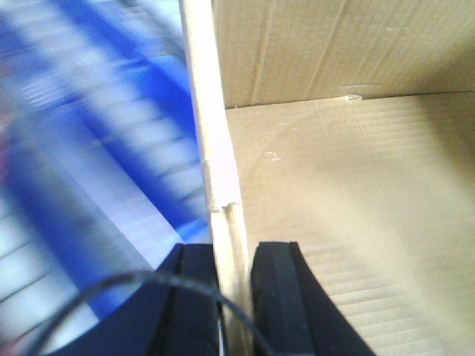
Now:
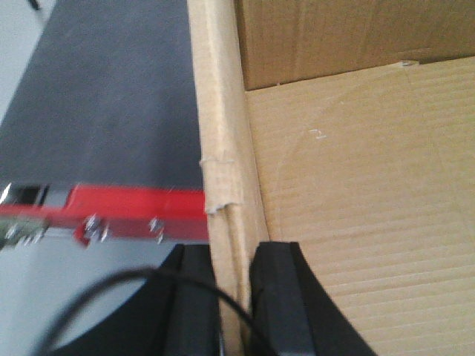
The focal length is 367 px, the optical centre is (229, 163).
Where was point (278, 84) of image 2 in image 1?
[236, 106]
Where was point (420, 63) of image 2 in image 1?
[363, 98]
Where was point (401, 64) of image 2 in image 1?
[346, 97]
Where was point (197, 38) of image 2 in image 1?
[196, 67]
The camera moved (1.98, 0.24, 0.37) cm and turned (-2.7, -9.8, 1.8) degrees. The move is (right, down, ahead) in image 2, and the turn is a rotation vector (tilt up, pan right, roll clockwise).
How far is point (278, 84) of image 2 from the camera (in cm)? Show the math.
In image 1: (236, 106)
Lens distortion: small
Corrected for the turn = (236, 106) rotated by (2.7, 9.8, -1.8) degrees = (298, 86)
Disparity in x = 298 − 278 = 20 px
Pixels from centre = 298 − 229 = 69 px
Depth = (focal length × move right − pixels from centre × move ahead) / disparity = (367 × 1.98 − 69 × 0.37) / 20 = (726.66 − 25.53) / 20 = 701.13 / 20 = 35.1 cm
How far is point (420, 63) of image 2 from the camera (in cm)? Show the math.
In image 1: (363, 98)
Lens distortion: small
Corrected for the turn = (363, 98) rotated by (2.7, 9.8, -1.8) degrees = (439, 68)
Disparity in x = 439 − 420 = 19 px
Pixels from centre = 439 − 229 = 210 px
Depth = (focal length × move right − pixels from centre × move ahead) / disparity = (367 × 1.98 − 210 × 0.37) / 19 = (726.66 − 77.7) / 19 = 648.96 / 19 = 34.2 cm
